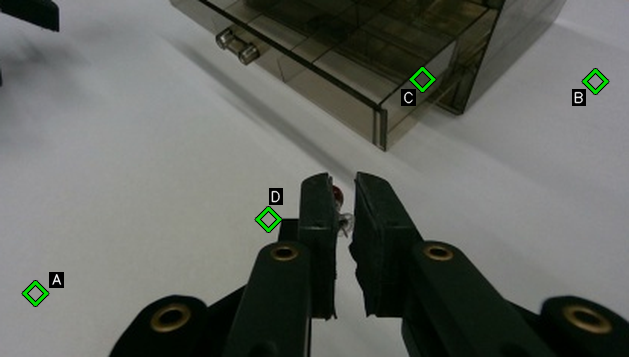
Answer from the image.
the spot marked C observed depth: 15.8 centimetres
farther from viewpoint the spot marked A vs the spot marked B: the spot marked B
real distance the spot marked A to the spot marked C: 23.0 centimetres
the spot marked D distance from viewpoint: 18.7 centimetres
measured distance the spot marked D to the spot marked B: 23.7 centimetres
